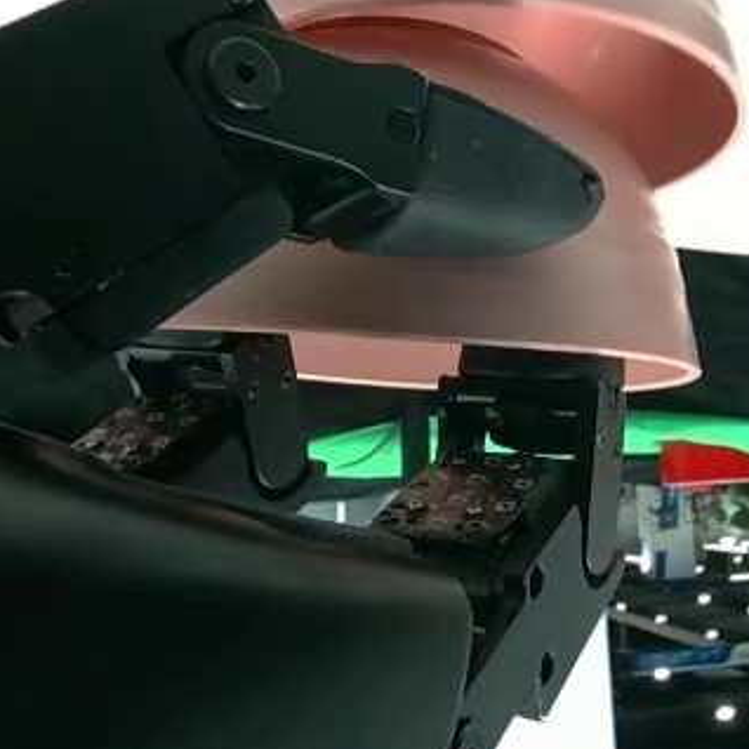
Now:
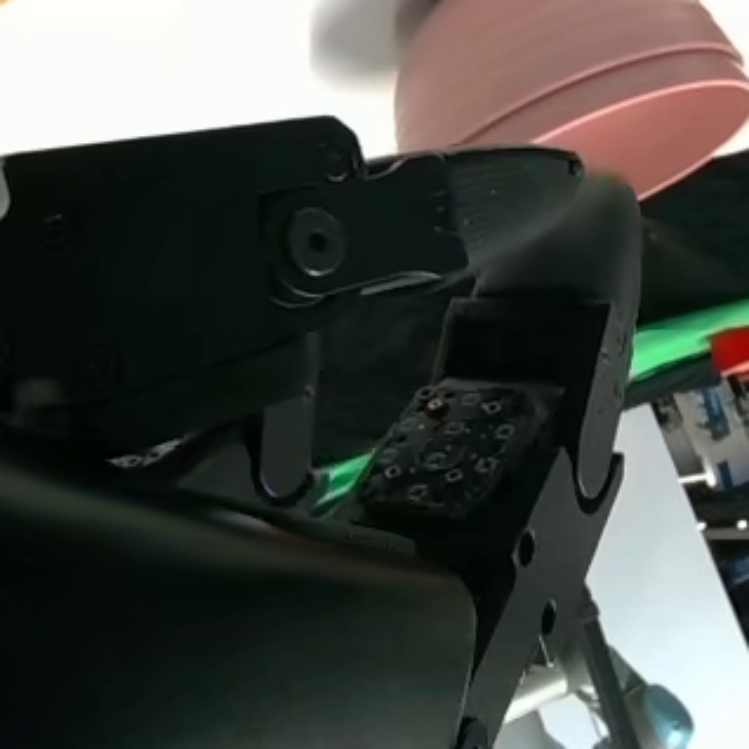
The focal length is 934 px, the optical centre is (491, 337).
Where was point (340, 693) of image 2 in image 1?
on the gripper
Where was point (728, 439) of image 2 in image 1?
[674, 531]
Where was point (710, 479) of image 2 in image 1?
[644, 564]
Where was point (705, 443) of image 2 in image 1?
[650, 528]
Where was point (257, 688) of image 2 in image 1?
on the gripper
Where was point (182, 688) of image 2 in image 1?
on the gripper
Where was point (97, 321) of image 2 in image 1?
on the gripper
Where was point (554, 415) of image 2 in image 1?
moved
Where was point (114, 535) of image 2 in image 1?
on the gripper
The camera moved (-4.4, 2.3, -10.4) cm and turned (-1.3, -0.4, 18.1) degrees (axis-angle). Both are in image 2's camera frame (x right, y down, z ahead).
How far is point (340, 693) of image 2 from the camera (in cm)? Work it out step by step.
Match in image 1: it moves with the camera, so can't triangulate
Depth by eye ~ 7.5 cm
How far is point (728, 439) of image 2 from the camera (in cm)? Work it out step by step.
Match in image 1: (674, 531)
Lens distortion: small
Corrected for the turn = (674, 531) rotated by (1.3, 0.4, -18.1) degrees = (728, 442)
Shift in y = 442 - 439 = 3 px, too small to triangulate
Depth by eye ~ 692.9 cm
